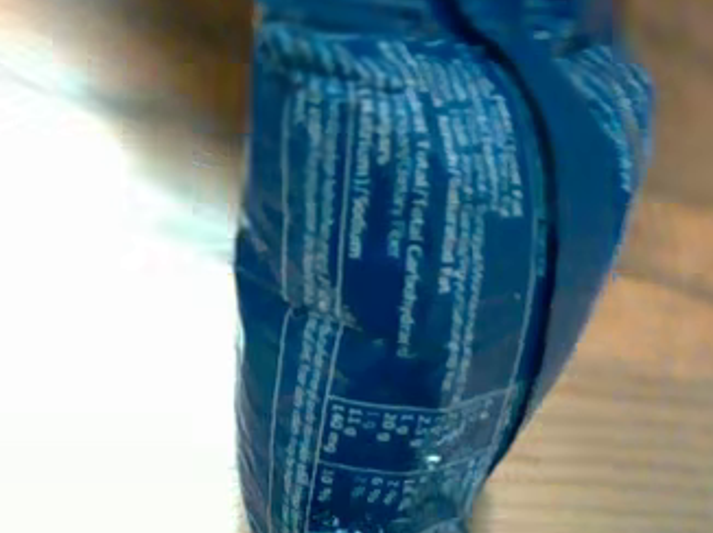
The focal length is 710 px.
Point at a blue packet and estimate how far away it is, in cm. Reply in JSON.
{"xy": [451, 97], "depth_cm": 6.3}
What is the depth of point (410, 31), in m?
0.068
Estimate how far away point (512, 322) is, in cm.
6.7
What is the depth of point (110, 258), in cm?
10.6
